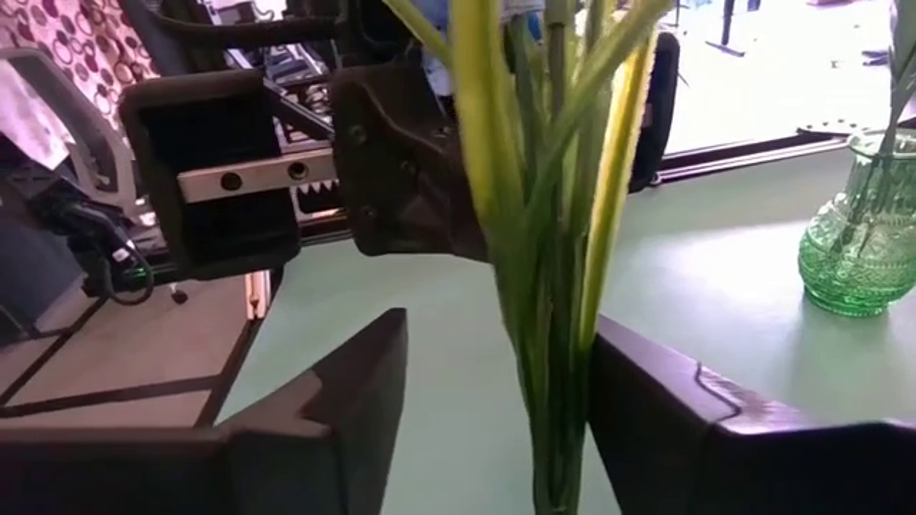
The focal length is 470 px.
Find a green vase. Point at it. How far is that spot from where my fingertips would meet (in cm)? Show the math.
Where the fingertips would meet: at (502, 332), depth ≈ 10.9 cm
Green vase: at (856, 252), depth ≈ 33.0 cm
Forward = object depth − fingertip depth = 33.0 − 10.9 = 22.1 cm
Right of the fingertips ≈ 27.6 cm
Down from the fingertips ≈ -1.9 cm
Distance = √(forward² + right² + down²) = √(22.1² + 27.6² + (-1.9)²) = 35.4 cm
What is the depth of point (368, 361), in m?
0.08
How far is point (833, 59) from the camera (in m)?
3.12
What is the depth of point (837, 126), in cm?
58.9
